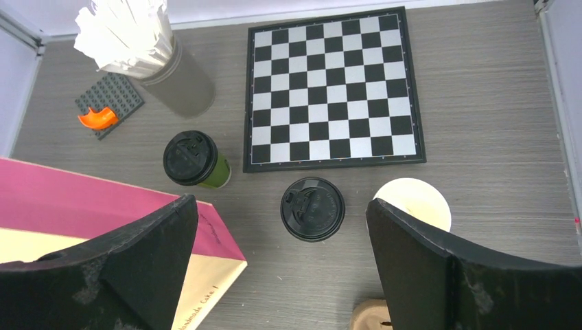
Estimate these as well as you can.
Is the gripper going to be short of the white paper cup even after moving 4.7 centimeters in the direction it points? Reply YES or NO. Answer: YES
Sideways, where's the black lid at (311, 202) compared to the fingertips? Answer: right 3.7 centimeters
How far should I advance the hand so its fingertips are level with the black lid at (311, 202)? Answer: 14.3 centimeters
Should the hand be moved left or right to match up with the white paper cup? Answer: right
